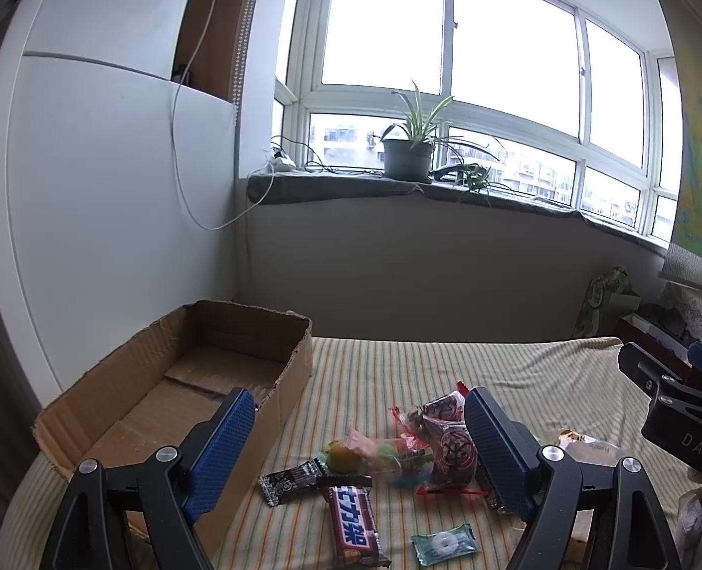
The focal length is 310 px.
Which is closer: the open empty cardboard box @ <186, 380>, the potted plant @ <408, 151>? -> The open empty cardboard box, by the look of it.
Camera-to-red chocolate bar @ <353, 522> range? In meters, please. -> The depth is 0.153 meters.
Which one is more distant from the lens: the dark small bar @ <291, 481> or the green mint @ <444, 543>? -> I think the dark small bar.
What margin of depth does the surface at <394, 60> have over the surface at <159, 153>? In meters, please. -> The surface at <394, 60> is 0.841 meters farther back.
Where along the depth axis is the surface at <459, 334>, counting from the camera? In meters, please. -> It's roughly 0.869 meters from the lens.
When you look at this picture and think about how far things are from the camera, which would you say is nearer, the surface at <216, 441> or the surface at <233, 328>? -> The surface at <216, 441>, by the look of it.
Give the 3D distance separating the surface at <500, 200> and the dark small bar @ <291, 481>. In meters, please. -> Around 0.789 meters, point to point.
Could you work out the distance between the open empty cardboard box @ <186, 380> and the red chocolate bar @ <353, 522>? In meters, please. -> About 0.231 meters, straight-line.
